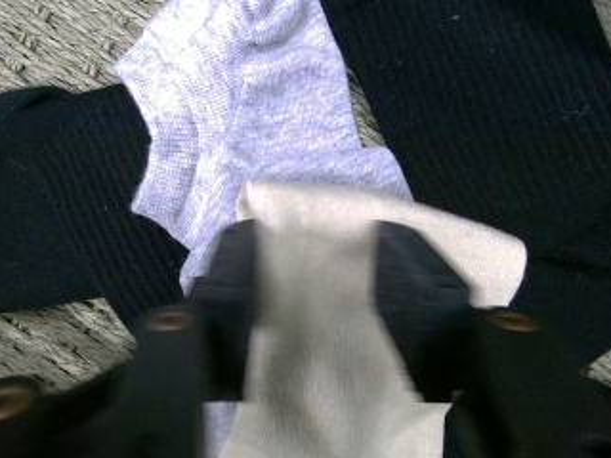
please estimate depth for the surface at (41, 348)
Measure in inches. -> 5.8in, roughly.
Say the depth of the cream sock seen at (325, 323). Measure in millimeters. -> Around 95mm.
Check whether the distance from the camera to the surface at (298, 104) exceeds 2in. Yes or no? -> yes
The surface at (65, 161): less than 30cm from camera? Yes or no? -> yes
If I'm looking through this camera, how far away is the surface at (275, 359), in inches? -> Approximately 3.7in.
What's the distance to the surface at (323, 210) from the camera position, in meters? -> 0.094m from the camera.
